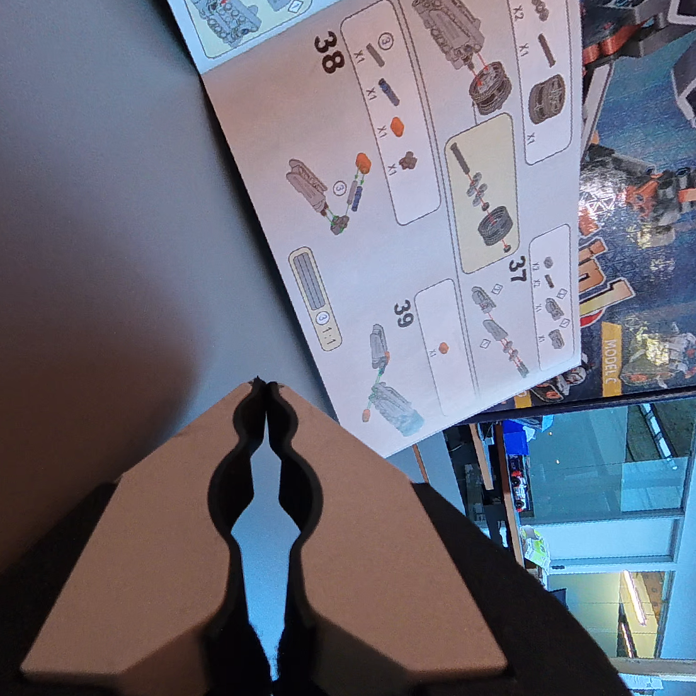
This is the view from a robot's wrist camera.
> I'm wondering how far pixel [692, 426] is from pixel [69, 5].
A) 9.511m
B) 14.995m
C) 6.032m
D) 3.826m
C
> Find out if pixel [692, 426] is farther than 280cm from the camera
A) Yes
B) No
A
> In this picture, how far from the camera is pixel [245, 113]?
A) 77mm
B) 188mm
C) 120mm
B
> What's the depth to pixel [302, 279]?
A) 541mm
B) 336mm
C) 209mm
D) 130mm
C
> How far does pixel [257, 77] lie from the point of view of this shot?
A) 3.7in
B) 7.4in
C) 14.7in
B
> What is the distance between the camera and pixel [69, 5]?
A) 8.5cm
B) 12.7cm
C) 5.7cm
B
